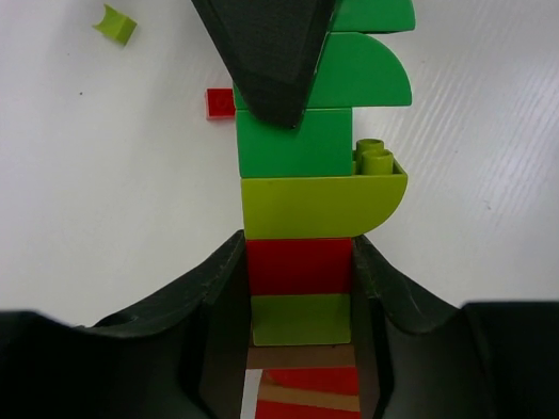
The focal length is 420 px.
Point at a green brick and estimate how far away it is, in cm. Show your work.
Position in the image: (315, 149)
Edge pixels: (238, 144), (351, 142)
Span in the image = sqrt((351 - 238)**2 + (144 - 142)**2) = 113 px
True span ~ 3.2 cm
Distance = focal length * true span / span in the image = 420 * 3.2 / 113 = 11.9 cm
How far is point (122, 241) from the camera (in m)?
0.261
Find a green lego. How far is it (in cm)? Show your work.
Position in the image: (118, 27)
Edge pixels: (108, 37), (121, 14)
Span in the image = sqrt((121 - 108)**2 + (37 - 14)**2) = 26 px
True span ~ 1.6 cm
Distance = focal length * true span / span in the image = 420 * 1.6 / 26 = 25.8 cm
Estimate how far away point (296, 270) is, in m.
0.130
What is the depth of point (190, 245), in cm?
26.0
